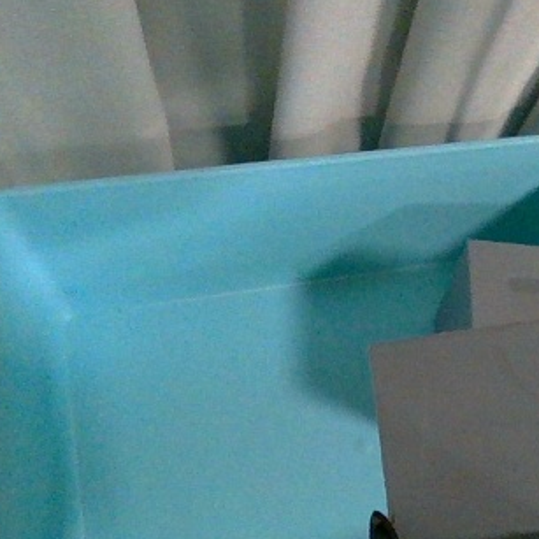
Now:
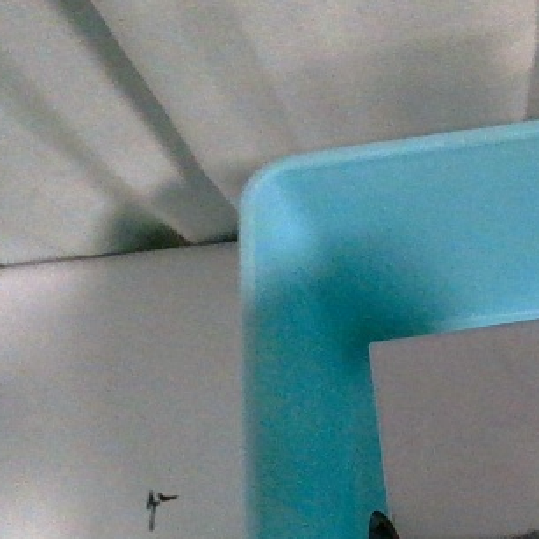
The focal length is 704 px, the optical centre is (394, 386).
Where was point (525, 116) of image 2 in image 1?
[175, 168]
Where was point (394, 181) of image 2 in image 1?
[79, 204]
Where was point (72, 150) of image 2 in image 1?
out of view
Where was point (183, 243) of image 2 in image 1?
out of view
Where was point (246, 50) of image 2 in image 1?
out of view
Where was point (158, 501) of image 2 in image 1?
out of view
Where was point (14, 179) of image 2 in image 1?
out of view
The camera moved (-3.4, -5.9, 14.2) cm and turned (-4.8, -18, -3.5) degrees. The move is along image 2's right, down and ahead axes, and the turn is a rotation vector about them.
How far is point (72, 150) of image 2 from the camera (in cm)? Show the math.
Same point in image 1: out of view, so can't triangulate
Estimated depth ≈ 23.4 cm
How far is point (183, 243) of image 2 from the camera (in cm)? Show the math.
Same point in image 1: out of view, so can't triangulate
Estimated depth ≈ 31.1 cm
